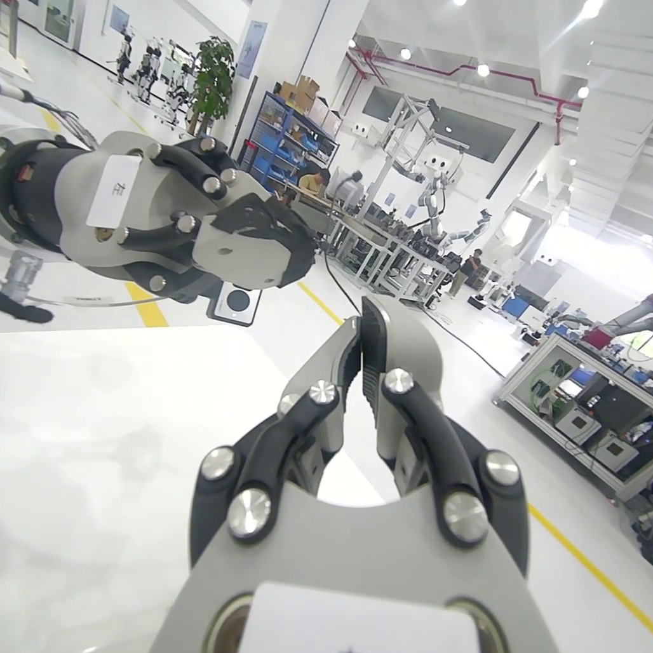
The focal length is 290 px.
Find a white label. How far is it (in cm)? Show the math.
Location: (119, 173)
Opposite edges: (101, 227), (125, 156)
Apparent size = sqrt((125 - 101)**2 + (227 - 156)**2) = 75 px
Physical size ~ 3.7 cm
Distance = focal length * physical size / apparent size = 290 * 3.7 / 75 = 14.3 cm
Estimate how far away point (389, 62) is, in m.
6.03
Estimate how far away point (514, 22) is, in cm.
391.0
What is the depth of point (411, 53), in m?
5.69
